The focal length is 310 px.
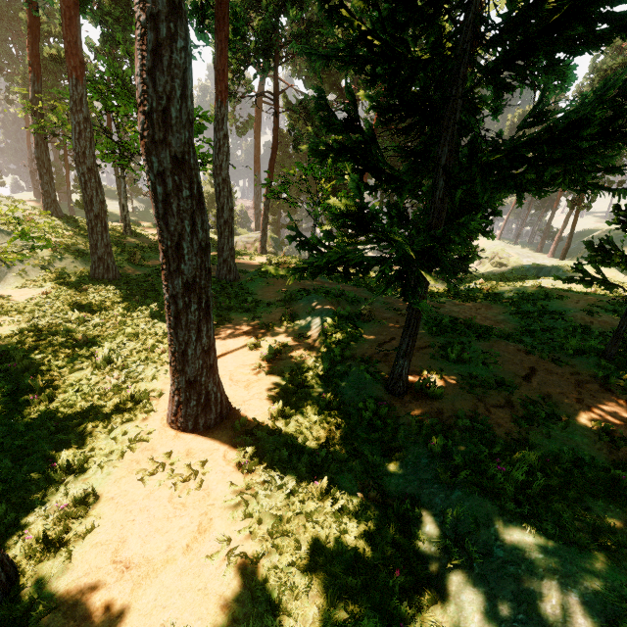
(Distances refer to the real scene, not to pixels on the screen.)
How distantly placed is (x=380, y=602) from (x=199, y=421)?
4.63 m

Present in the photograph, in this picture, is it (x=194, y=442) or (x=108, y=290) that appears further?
(x=108, y=290)

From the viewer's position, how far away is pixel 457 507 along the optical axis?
16.3 feet

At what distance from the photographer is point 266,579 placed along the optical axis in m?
4.31

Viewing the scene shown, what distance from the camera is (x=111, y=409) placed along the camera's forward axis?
762cm

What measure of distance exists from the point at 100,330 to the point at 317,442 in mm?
9548

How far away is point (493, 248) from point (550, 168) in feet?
252

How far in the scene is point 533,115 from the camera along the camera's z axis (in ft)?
14.7

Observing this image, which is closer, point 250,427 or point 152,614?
point 152,614

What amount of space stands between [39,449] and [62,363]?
3578 mm

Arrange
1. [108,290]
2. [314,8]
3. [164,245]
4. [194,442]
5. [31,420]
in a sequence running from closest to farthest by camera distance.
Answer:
1. [164,245]
2. [194,442]
3. [31,420]
4. [108,290]
5. [314,8]

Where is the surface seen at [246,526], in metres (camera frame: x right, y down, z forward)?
(-1.07, 3.40, 5.00)

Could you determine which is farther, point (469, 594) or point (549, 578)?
point (469, 594)

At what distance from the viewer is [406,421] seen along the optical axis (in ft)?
23.2

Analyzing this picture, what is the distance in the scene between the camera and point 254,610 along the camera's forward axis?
4.02 m

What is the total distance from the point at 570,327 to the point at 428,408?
960cm

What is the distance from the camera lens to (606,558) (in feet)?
12.9

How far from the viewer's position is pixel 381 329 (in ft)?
40.6

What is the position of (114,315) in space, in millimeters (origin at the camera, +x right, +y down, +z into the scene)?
(-8093, 99, 12727)

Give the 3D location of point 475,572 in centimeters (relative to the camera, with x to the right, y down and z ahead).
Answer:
(223, 356, 431)

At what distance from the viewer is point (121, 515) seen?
5.21 metres

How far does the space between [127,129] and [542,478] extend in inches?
1279

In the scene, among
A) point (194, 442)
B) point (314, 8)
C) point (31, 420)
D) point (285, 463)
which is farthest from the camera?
point (314, 8)
